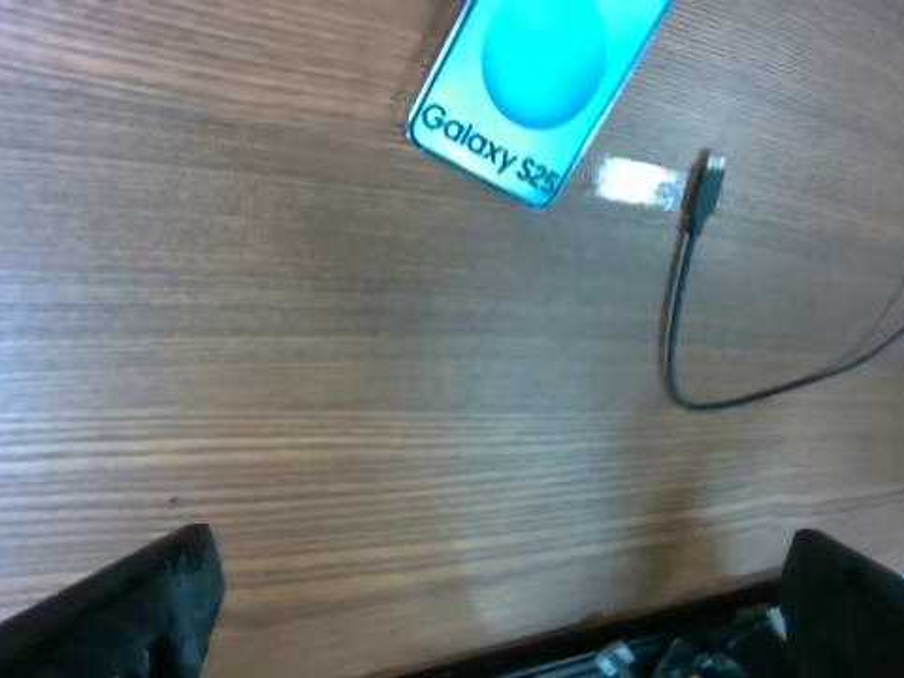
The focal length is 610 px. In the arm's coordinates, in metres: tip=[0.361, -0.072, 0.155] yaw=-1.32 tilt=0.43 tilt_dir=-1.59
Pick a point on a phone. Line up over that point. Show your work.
Phone: pixel (541, 55)
Spot straight below the gripper: (325, 205)
Gap right in the image: about 0.083 m
Gap up in the image: about 0.049 m
Image right, in the arm's axes = (cos(yaw), sin(yaw)) = (cos(-1.32), sin(-1.32)) = (0.248, -0.969)
Image up, in the arm's axes = (-sin(yaw), cos(yaw)) = (0.969, 0.248)
Move = gap right * image right + gap up * image up = 0.083 * (0.248, -0.969) + 0.049 * (0.969, 0.248) = (0.068, -0.068) m
New position = tip + move = (0.361, -0.072) + (0.068, -0.068) = (0.429, -0.140) m
Distance to move = sqrt(0.068^2 + (-0.068)^2) = 0.096 m
Already lined up (within 0.02 m)? 0.096 >= 0.02, so no
